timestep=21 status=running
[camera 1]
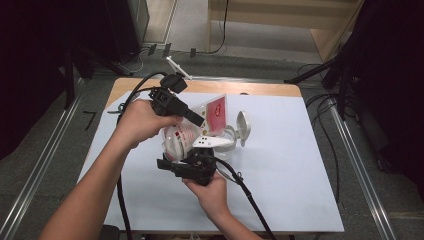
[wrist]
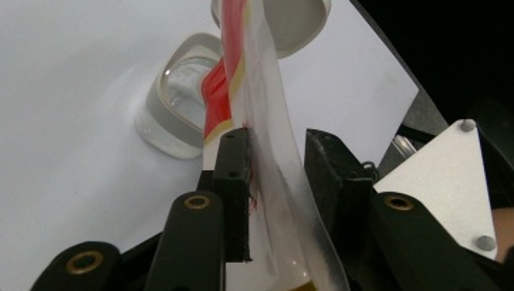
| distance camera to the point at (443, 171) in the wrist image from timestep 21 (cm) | 13.3 |
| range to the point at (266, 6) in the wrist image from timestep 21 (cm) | 21.4 |
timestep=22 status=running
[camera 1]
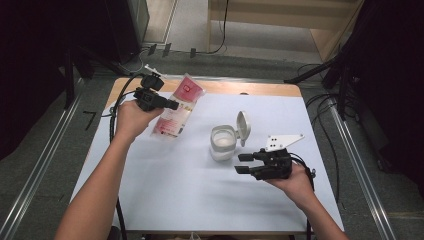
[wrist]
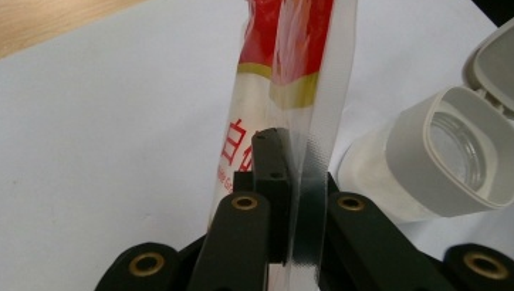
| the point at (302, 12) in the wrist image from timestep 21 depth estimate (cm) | 20.5 |
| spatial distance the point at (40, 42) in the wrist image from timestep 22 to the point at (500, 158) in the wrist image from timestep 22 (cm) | 36.8 |
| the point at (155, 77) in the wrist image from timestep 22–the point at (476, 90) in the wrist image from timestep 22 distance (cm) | 24.5 |
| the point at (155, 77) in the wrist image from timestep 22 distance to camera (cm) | 25.9 |
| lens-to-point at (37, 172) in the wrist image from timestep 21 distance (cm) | 24.7 |
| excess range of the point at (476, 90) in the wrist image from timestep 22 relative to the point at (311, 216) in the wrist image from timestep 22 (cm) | 15.2 |
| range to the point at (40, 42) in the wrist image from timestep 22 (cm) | 25.3 |
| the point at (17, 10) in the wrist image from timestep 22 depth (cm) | 25.8 |
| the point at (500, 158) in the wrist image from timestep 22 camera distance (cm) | 22.0 |
